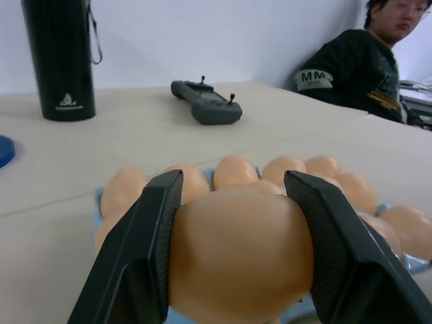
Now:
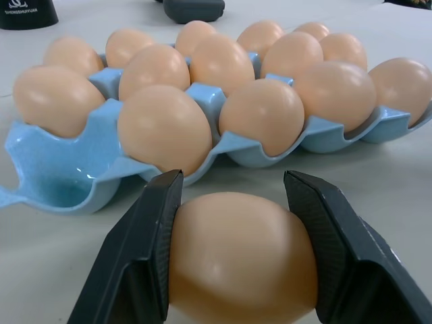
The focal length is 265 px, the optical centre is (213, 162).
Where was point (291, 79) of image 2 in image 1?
hidden
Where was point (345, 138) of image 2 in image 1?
hidden
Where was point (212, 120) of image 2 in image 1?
hidden
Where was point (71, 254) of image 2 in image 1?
out of view
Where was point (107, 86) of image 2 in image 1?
hidden
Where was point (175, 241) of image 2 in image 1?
on the gripper
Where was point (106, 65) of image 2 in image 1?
hidden
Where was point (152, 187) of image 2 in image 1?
on the gripper
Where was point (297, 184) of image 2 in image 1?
on the gripper
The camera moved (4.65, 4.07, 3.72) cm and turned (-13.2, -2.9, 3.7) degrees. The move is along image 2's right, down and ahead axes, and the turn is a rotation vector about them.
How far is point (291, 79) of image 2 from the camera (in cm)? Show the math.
Match in image 1: hidden, so can't triangulate
Depth: about 15.4 cm
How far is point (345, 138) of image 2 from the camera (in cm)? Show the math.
Match in image 1: hidden, so can't triangulate
Depth: about 14.1 cm
